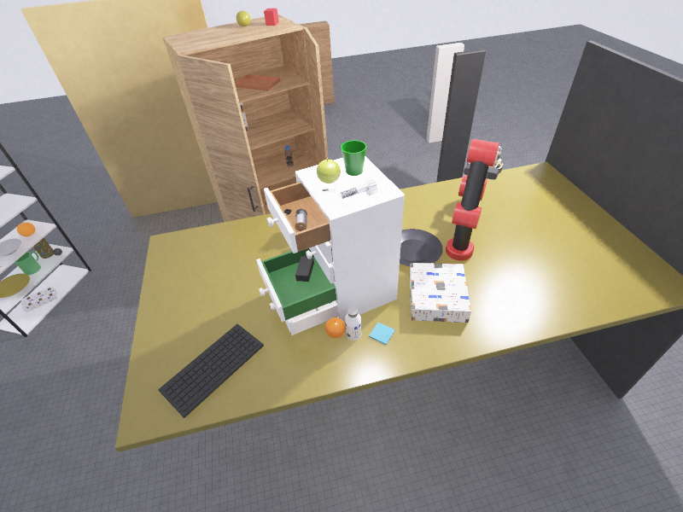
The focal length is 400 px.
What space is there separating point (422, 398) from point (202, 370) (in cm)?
107.8

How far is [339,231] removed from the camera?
1.052 meters

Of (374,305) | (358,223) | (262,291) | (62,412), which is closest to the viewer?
(358,223)

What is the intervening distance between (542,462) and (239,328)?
1354 mm

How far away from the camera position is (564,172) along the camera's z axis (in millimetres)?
1845

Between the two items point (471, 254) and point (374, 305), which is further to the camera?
point (471, 254)

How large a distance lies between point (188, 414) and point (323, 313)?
48.6 centimetres

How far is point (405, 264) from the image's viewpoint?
1469 mm

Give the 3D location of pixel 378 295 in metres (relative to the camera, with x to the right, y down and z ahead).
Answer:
(0.124, 0.132, 1.318)

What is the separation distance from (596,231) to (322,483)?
1497 millimetres

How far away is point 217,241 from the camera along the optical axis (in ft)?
5.418

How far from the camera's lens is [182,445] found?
1758 millimetres

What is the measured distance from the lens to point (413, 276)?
54.03 inches

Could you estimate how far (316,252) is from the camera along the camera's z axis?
1238mm

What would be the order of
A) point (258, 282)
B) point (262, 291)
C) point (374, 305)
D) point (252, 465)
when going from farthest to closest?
point (252, 465)
point (258, 282)
point (374, 305)
point (262, 291)

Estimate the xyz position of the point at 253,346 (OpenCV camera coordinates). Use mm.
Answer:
(-279, 287, 1252)

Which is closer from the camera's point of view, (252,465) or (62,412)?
(252,465)

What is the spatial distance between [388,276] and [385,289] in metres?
0.058

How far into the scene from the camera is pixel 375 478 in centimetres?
162.2

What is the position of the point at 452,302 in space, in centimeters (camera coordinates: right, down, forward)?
(35.7, 15.0, 128.2)

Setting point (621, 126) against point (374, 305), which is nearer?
point (374, 305)

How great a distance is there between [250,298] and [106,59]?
1824 millimetres

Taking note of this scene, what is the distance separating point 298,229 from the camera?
1.111 m
